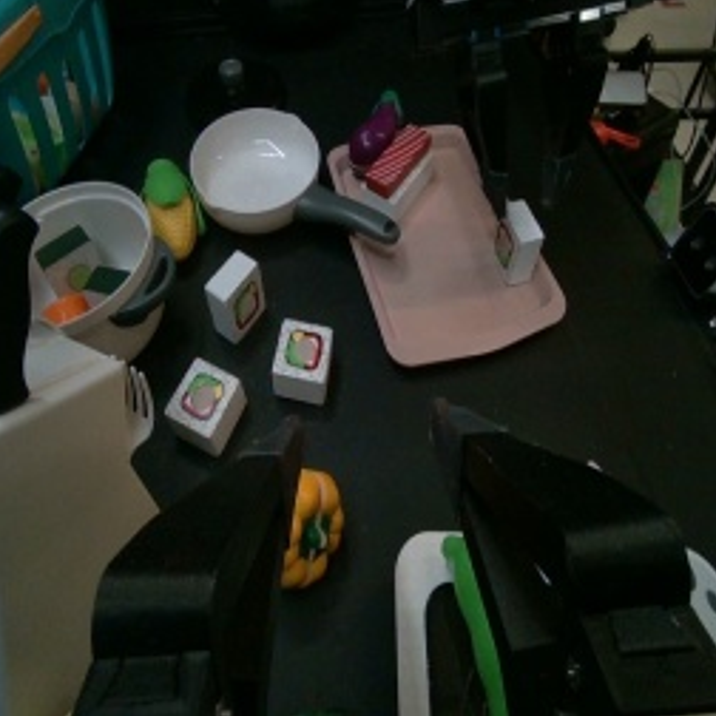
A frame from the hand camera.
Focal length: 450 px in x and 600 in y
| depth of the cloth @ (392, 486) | Not in frame |
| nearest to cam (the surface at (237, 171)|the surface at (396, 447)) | The surface at (396, 447) |
